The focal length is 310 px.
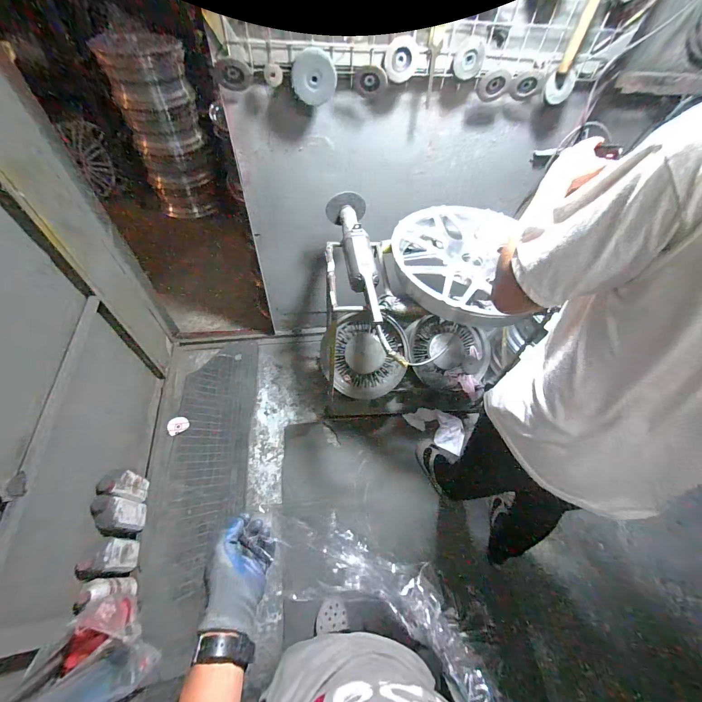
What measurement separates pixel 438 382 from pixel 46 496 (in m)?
1.227

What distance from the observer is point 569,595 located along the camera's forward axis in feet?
3.501

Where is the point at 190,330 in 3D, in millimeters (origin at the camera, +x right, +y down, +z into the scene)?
(-787, -101, 1539)

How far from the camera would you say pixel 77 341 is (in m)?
0.942

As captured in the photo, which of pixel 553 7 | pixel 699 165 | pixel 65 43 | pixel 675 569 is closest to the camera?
pixel 699 165

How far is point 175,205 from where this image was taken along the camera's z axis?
6.563 ft

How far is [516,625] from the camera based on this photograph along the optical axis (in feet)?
3.320

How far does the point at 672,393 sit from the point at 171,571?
55.34 inches

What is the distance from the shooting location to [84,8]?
141.3cm

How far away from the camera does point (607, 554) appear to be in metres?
1.119

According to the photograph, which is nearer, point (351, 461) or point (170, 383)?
point (351, 461)

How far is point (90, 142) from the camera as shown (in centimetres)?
181.4

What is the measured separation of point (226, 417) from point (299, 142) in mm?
1086

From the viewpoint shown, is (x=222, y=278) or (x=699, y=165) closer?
(x=699, y=165)

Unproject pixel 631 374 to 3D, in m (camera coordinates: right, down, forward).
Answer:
(0.388, 0.033, 0.433)

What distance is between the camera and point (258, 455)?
129.3cm

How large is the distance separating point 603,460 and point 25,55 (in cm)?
269.2

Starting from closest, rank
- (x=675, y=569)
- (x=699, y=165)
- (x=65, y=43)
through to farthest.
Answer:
(x=699, y=165), (x=675, y=569), (x=65, y=43)

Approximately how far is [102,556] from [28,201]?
3.273ft

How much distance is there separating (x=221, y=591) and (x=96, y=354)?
3.159ft

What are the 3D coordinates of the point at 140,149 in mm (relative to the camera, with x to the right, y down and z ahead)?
(-1163, -1113, 1732)

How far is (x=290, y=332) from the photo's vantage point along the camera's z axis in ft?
5.088

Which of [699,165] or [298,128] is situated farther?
[298,128]
